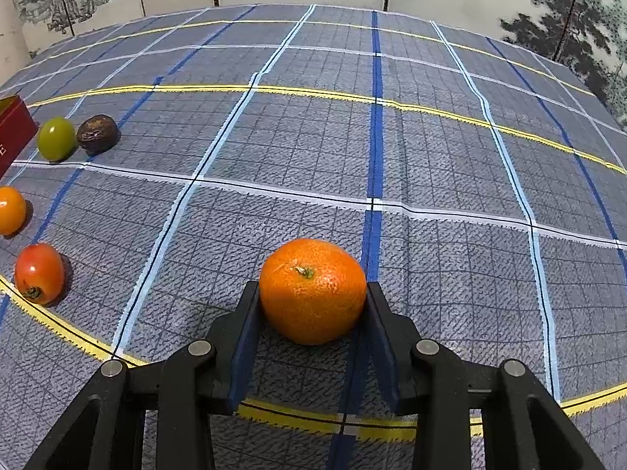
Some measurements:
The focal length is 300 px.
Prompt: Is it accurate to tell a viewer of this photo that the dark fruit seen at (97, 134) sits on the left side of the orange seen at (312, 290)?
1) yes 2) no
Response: 1

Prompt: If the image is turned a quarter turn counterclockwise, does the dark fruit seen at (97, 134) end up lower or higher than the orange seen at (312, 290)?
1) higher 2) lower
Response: 2

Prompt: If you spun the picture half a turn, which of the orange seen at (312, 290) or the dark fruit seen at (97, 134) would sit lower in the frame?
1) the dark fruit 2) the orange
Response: 1

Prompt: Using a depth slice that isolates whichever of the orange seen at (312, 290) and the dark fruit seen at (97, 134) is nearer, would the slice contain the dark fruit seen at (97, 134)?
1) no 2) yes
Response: 1

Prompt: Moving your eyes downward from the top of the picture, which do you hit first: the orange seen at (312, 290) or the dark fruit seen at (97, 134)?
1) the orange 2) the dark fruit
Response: 2

